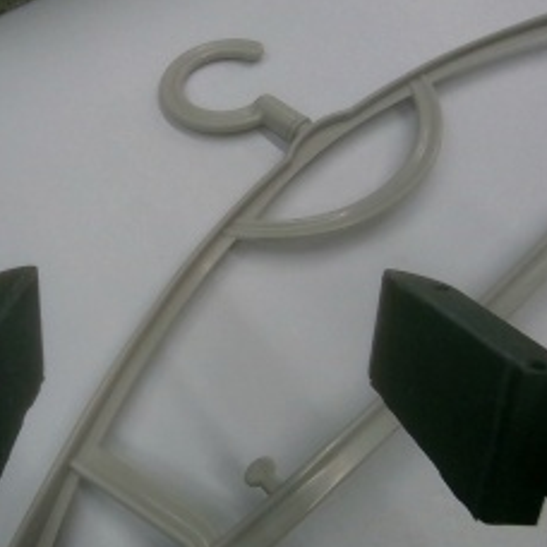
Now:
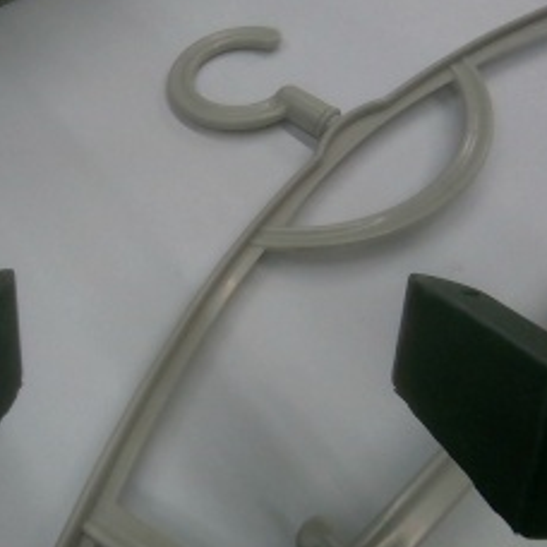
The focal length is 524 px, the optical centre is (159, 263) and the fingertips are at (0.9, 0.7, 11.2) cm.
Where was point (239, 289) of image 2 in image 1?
[212, 272]
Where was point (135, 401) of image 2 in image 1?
[117, 364]
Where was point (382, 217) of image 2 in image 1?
[343, 212]
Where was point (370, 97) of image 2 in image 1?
[337, 107]
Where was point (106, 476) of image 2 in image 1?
[90, 425]
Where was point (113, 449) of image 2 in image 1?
[98, 402]
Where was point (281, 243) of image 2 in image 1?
[252, 234]
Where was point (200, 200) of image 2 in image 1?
[182, 194]
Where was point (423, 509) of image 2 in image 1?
[349, 452]
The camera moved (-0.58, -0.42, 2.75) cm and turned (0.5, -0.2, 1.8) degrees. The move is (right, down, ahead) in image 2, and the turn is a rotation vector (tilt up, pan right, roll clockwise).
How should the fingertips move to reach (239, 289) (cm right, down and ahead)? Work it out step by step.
Same point in image 1: (212, 272)
Lens distortion: small
Corrected for the turn = (212, 272) rotated by (-0.5, 0.2, -1.8) degrees = (214, 275)
Parallax in x = 214 - 239 = -25 px
Pixels from centre = 214 - 159 = 55 px
Depth = (focal length * move right - pixels from centre * move ahead) / parallax = (524 * (-0.58) - 55 * 2.75) / (-25) = (-303.92 - 151.25) / (-25) = -455.17 / (-25) = 18.2 cm
Right of the camera = (x - centre x) * depth / focal length = (239 - 159) * 18.2 / 524 = 2.8 cm
Down from the camera = (y - centre y) * depth / focal length = (289 - 263) * 18.2 / 524 = 0.9 cm
From the fingertips = (right, down, depth) - fingertips = (2.8, 0.9, 18.2) - (0.9, 0.7, 11.2) = (1.9, 0.2, 7.0) cm
Between the fingers? no
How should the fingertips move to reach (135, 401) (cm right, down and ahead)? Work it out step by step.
Same point in image 1: (117, 364)
Lens distortion: small
Corrected for the turn = (117, 364) rotated by (-0.5, 0.2, -1.8) degrees = (122, 370)
Parallax in y = 370 - 401 = -31 px
Pixels from centre = 370 - 263 = 107 px
Depth = (focal length * move down - pixels from centre * move ahead) / parallax = (524 * (-0.42) - 107 * 2.75) / (-31) = (-220.08 - 294.25) / (-31) = -514.33 / (-31) = 16.6 cm
Right of the camera = (x - centre x) * depth / focal length = (135 - 159) * 16.6 / 524 = -0.8 cm
Down from the camera = (y - centre y) * depth / focal length = (401 - 263) * 16.6 / 524 = 4.4 cm
From the fingertips = (right, down, depth) - fingertips = (-0.8, 4.4, 16.6) - (0.9, 0.7, 11.2) = (-1.7, 3.7, 5.4) cm
Between the fingers? no
